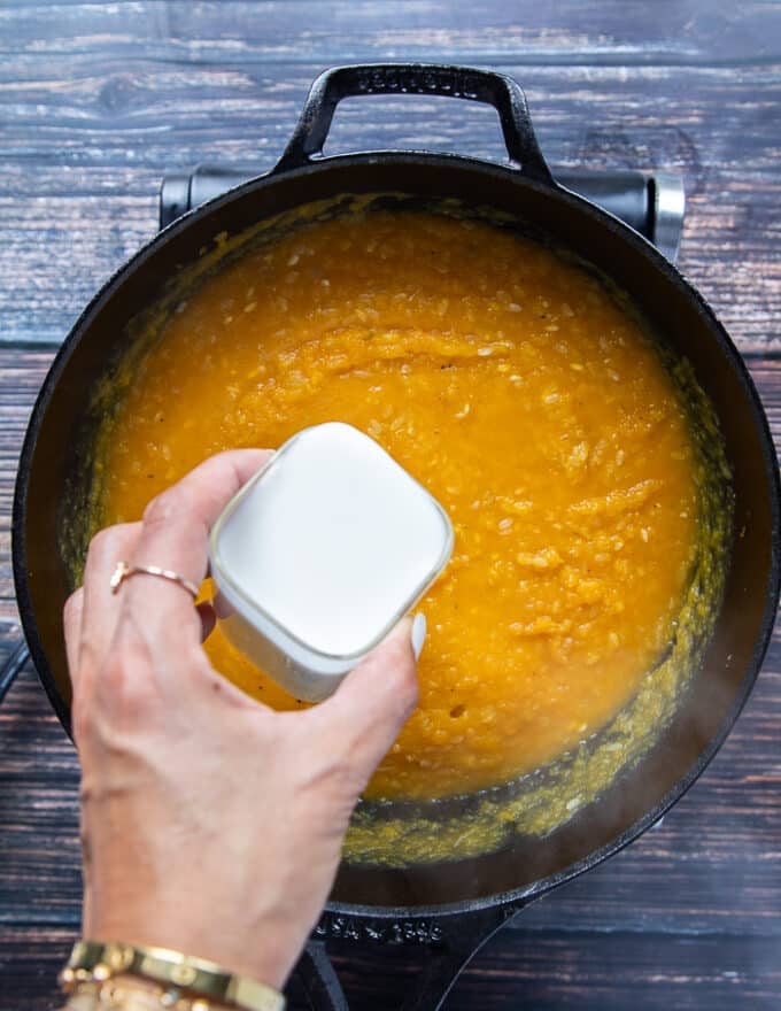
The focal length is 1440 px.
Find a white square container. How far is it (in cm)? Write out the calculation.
Position in the image: (323, 557)
Edge pixels: (265, 670), (380, 447)
Apparent size = √((380 - 265)² + (670 - 447)²) = 251 px
True size ≈ 7.7 cm
Depth = focal length × true size / apparent size = 1440 × 7.7 / 251 = 44.2 cm
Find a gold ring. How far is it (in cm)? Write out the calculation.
Position in the image: (149, 571)
Edge pixels: (114, 571), (194, 584)
Apparent size = √((194 - 114)² + (584 - 571)²) = 81 px
True size ≈ 2.4 cm
Depth = focal length × true size / apparent size = 1440 × 2.4 / 81 = 42.7 cm
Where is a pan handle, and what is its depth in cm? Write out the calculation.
Position in the image: (417, 84)
Edge pixels: (304, 102), (527, 112)
Apparent size = √((527 - 304)² + (112 - 102)²) = 223 px
True size ≈ 7.6 cm
Depth = focal length × true size / apparent size = 1440 × 7.6 / 223 = 49.1 cm
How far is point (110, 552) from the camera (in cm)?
43.4
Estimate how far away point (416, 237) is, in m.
0.57
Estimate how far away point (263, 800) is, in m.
0.40
